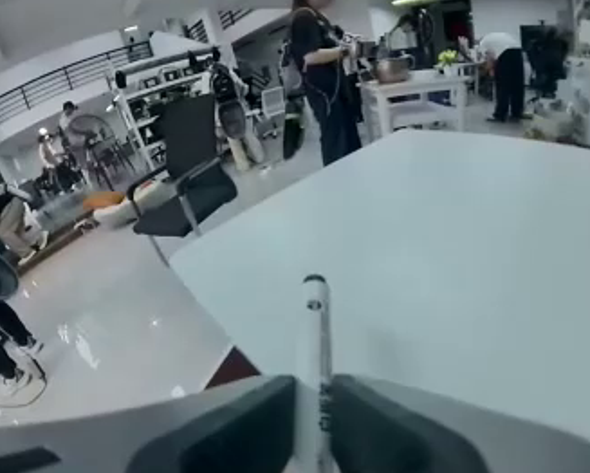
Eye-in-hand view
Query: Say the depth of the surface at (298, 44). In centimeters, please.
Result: Approx. 145.2 centimeters
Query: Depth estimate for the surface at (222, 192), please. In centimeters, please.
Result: Approx. 156.1 centimeters
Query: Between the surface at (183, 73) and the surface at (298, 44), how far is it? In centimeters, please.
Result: Approx. 335.1 centimeters
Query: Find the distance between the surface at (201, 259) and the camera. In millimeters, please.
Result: Approx. 345 millimeters
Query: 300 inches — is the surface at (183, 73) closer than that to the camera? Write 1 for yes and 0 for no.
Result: 1
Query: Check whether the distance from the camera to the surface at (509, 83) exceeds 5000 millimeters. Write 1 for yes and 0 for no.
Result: 0
